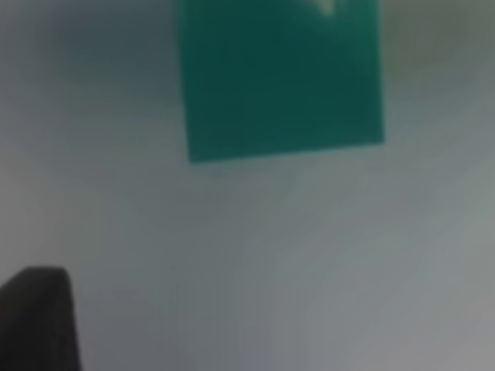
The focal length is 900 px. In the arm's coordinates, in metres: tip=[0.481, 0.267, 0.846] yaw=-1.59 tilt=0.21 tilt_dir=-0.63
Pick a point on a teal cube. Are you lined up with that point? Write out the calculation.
Teal cube: at (279, 51)
Going straight down, the gripper lands at: (327, 164)
Offset right in the picture ≈ -0.008 m
Offset up in the picture ≈ 0.023 m
Picture right, in the arm's axes = (cos(yaw), sin(yaw)) = (cos(-1.59), sin(-1.59)) = (-0.019, -1.000)
Picture up, in the arm's axes = (-sin(yaw), cos(yaw)) = (1.000, -0.019)
Move = offset right × picture right + offset up × picture up = -0.008 × (-0.019, -1.000) + 0.023 × (1.000, -0.019) = (0.023, 0.008) m
New position = tip + move = (0.481, 0.267) + (0.023, 0.008) = (0.504, 0.275) m
Distance to move = √(0.023² + 0.008²) = 0.024 m
Lined up (within 0.02 m)? 0.024 ≥ 0.02, so no
